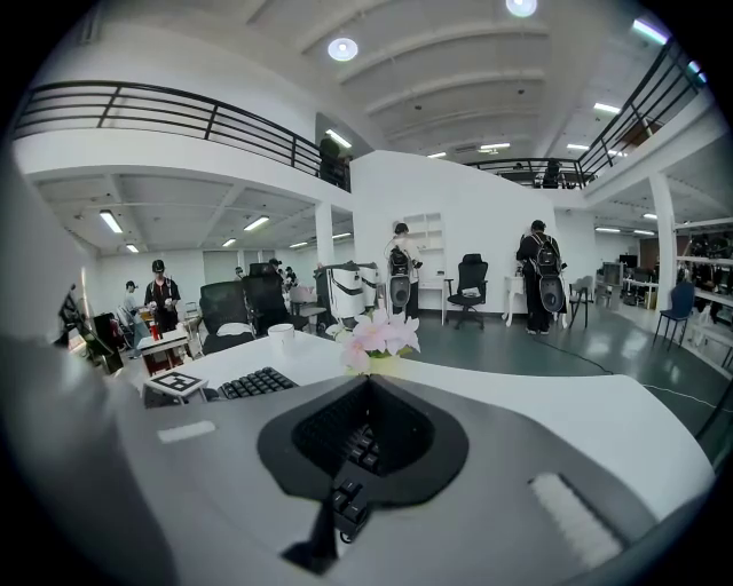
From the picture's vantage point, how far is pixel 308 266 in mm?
6604

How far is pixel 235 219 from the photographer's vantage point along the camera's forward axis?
333.3 centimetres

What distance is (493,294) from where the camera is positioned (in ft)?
8.359

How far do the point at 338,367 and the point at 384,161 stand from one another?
3990 mm

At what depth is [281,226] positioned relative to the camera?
4537 mm

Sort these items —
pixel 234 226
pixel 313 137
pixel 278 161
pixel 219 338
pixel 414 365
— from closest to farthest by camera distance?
1. pixel 414 365
2. pixel 219 338
3. pixel 278 161
4. pixel 313 137
5. pixel 234 226

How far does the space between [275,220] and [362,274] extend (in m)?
2.982

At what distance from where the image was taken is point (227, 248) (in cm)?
485.2

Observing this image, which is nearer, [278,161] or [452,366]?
[452,366]

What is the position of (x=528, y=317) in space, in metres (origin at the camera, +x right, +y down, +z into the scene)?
(2.185, 0.380, 1.869)

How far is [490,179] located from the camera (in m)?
2.262

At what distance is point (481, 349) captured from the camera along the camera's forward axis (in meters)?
1.704

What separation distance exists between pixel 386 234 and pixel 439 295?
157.3cm

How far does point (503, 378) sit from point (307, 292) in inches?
98.84

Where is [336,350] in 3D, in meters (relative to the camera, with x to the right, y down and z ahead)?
(-0.109, 0.198, 0.540)

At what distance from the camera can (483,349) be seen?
5.576ft

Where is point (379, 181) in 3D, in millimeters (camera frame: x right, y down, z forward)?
(207, -2275, 3264)

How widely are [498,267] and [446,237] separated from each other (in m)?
1.021

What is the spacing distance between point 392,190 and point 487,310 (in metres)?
2.864

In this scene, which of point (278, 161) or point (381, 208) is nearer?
point (278, 161)

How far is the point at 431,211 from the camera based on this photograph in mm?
2848

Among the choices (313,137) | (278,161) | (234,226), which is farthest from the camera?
(234,226)
